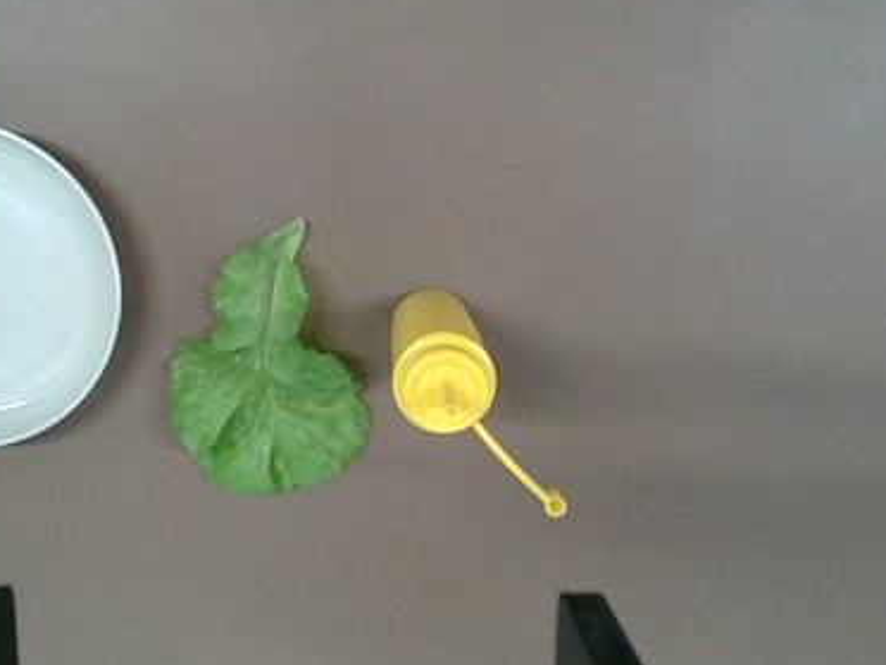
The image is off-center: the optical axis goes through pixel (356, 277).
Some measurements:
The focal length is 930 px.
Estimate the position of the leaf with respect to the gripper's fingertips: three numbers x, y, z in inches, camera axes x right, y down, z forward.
(-1.6, 1.0, 15.7)
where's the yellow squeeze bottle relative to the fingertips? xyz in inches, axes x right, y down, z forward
(1.9, -0.8, 9.8)
